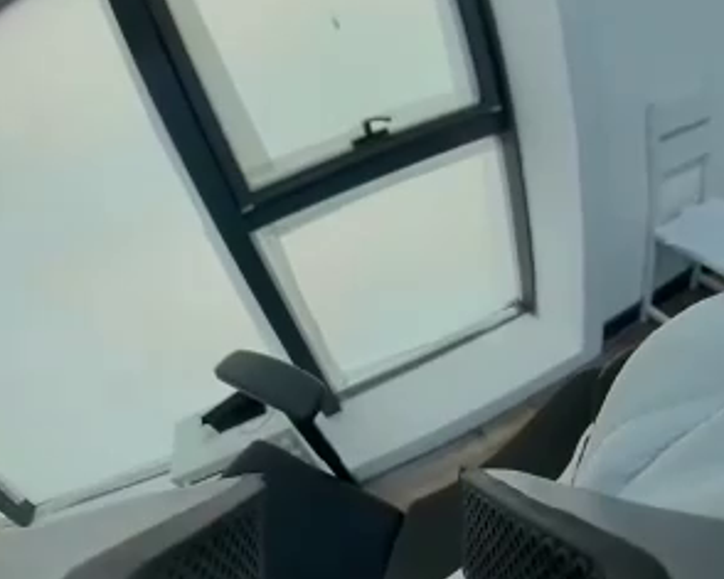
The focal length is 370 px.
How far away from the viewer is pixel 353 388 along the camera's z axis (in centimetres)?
142.8

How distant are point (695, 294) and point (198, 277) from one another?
196.3 cm

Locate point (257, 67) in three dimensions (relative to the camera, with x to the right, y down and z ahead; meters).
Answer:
(-0.276, -0.593, 0.886)

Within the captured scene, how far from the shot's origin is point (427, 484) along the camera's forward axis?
1133 millimetres

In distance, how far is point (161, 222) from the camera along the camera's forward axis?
98.6cm

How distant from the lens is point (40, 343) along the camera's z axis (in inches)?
40.07

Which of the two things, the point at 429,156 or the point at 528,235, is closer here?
the point at 429,156

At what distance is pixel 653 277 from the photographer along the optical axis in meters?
1.187

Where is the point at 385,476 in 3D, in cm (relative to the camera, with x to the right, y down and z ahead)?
(8.3, 64.5, 120.1)

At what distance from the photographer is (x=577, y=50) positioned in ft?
2.460

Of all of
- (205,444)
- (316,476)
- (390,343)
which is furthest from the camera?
(390,343)

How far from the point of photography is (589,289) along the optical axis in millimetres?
1102

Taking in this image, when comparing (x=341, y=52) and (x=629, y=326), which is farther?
(x=629, y=326)

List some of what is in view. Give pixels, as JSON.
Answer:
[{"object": "dark chair", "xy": [316, 535]}]

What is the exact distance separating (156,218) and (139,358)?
50.8 centimetres

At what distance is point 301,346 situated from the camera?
3.931 ft

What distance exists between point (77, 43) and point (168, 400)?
118.8cm

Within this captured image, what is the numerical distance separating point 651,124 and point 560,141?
35.8cm
